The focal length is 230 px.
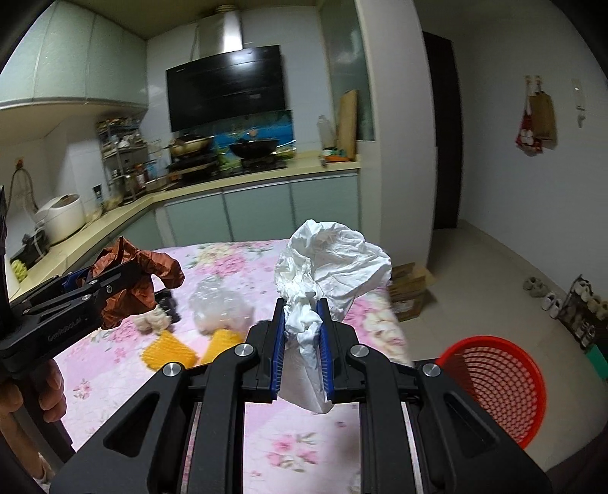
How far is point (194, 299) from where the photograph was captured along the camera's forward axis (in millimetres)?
328

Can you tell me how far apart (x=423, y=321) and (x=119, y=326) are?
1308mm

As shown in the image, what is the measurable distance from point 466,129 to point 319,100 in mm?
1455

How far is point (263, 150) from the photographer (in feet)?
4.301

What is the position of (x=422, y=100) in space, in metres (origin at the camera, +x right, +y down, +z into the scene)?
(0.546, -0.675, 0.800)

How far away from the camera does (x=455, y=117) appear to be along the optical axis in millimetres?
1598

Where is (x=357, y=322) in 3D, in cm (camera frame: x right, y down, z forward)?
(8.0, 10.5, 31.9)

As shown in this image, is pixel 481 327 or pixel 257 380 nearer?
pixel 257 380

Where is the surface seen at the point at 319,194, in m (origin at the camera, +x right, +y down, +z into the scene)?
(0.091, -0.297, 1.233)

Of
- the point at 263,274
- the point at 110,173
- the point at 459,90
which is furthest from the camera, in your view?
the point at 459,90

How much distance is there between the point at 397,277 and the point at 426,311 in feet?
0.975

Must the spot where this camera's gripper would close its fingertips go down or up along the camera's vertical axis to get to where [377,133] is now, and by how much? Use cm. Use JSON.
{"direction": "up", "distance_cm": 53.6}

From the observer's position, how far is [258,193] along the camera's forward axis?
1.191 m

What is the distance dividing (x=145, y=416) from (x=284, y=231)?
127.2 cm

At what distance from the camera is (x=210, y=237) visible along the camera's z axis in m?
1.263

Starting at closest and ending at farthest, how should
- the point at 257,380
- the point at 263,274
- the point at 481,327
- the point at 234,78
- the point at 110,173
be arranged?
1. the point at 257,380
2. the point at 263,274
3. the point at 481,327
4. the point at 110,173
5. the point at 234,78

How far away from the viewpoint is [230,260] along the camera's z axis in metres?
0.520

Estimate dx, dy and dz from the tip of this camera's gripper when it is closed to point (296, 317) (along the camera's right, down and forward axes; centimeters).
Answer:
(-0.4, -0.4, -2.0)

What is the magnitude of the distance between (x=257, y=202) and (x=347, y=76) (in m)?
0.900

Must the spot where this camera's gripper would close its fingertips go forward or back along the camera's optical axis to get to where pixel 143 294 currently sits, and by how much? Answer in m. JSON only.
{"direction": "forward", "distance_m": 0.024}

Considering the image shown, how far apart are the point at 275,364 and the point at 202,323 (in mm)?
292

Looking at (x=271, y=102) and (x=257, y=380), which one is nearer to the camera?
(x=257, y=380)

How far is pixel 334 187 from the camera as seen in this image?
122.4 centimetres

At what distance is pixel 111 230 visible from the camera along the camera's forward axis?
29.07 inches

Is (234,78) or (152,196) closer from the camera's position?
(152,196)

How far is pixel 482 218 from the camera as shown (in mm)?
1751

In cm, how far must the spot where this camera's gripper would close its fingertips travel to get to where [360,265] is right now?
4.3
